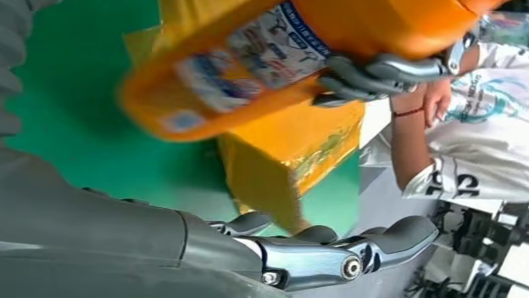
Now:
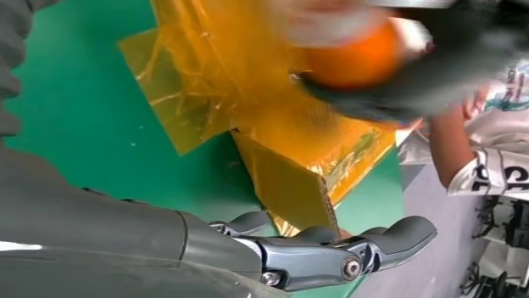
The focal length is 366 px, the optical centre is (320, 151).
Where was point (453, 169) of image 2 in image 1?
[410, 173]
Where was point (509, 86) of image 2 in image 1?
[469, 99]
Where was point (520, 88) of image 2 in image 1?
[479, 102]
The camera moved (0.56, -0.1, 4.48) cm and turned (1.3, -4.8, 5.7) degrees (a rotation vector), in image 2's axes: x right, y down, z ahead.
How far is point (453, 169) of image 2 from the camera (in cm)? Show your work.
In image 1: (410, 173)
Lens distortion: small
Corrected for the turn = (410, 173) rotated by (-1.3, 4.8, -5.7) degrees = (446, 171)
Disparity in x = 446 − 453 = -7 px, too small to triangulate
Depth ≈ 74.2 cm
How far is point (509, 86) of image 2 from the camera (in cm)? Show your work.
In image 1: (469, 99)
Lens distortion: small
Corrected for the turn = (469, 99) rotated by (-1.3, 4.8, -5.7) degrees = (500, 89)
Disparity in x = 500 − 509 = -9 px, too small to triangulate
Depth ≈ 78.0 cm
